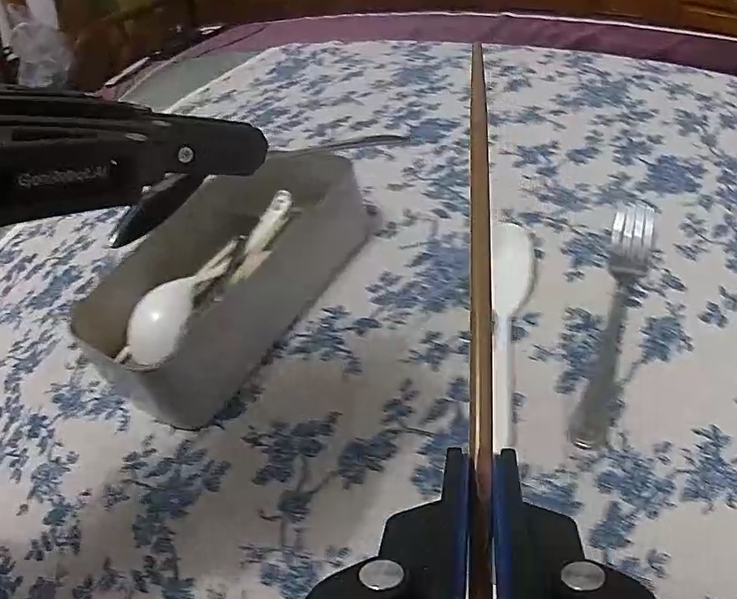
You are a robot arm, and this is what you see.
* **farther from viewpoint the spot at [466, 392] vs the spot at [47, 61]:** the spot at [47, 61]
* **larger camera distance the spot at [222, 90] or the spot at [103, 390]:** the spot at [222, 90]
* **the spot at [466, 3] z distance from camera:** 127.0 cm
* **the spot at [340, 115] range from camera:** 58.7 cm
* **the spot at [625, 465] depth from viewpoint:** 22.2 cm
